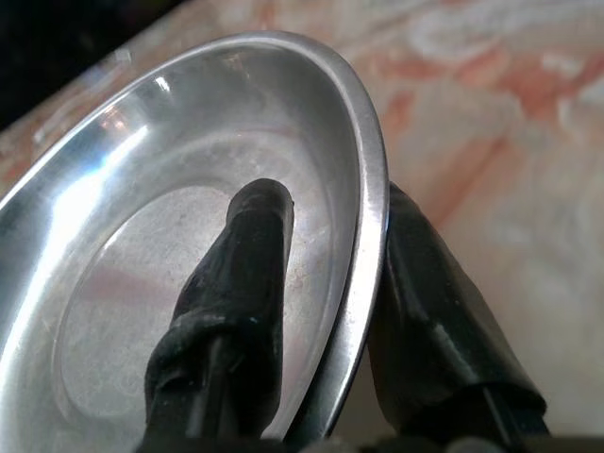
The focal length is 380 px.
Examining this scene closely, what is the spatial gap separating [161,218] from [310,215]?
0.254 ft

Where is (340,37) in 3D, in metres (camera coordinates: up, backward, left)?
(0.147, -0.308, -0.034)

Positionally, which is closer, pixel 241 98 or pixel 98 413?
pixel 98 413

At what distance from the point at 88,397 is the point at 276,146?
0.11m

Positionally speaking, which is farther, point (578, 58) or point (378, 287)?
point (578, 58)

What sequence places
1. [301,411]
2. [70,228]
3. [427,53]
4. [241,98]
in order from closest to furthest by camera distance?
[301,411] < [241,98] < [70,228] < [427,53]

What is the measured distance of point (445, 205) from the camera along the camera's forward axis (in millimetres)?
160

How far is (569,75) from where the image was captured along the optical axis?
178 millimetres

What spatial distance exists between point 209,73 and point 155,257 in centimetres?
8.4

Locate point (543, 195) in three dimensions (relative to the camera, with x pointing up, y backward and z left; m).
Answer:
(0.009, -0.144, -0.093)

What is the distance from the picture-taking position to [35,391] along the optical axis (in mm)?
146

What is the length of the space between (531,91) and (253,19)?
0.34 metres

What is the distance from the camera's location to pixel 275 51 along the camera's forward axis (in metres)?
0.14

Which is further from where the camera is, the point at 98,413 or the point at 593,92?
the point at 593,92

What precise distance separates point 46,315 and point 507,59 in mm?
261

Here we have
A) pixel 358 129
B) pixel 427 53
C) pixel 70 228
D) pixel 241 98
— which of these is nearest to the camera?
pixel 358 129

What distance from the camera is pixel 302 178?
0.14 m

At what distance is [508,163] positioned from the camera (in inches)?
6.30

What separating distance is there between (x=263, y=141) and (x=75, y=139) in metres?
0.10

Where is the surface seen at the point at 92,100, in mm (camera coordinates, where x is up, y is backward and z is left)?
(163, -521, 278)

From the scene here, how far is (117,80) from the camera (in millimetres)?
533

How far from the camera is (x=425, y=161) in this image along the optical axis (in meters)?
0.18

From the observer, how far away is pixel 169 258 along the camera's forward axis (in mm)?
155
